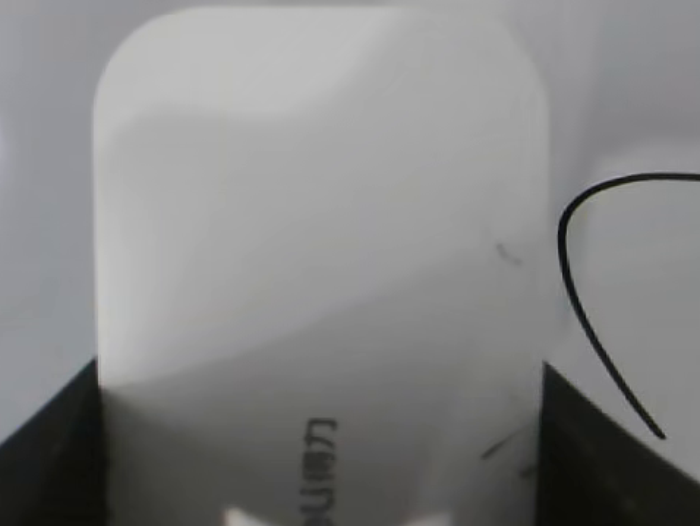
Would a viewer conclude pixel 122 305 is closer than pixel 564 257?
Yes

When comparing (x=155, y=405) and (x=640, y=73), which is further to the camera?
(x=640, y=73)

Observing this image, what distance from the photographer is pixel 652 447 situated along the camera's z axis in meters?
0.218

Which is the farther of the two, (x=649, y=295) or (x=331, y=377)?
(x=649, y=295)

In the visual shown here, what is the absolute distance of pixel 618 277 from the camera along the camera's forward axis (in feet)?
0.701

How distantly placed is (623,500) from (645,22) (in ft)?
0.547

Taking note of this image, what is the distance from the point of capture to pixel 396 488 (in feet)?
0.324

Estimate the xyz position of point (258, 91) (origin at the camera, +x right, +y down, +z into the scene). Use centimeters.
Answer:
(-1.2, -2.2, 9.3)

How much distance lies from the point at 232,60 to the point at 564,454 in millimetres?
66

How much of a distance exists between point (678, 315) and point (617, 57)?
0.076 meters

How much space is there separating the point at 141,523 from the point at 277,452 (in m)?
0.022

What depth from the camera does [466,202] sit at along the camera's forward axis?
0.095 metres

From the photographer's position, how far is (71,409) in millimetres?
94

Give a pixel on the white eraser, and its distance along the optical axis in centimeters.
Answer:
[321, 214], 9.5 centimeters

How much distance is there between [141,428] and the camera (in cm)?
9.9

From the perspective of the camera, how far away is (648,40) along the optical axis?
0.207m

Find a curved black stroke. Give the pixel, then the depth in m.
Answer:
(564, 263), 0.213 m

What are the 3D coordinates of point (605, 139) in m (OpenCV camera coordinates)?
(0.074, -0.036, 0.210)

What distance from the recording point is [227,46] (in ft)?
0.305
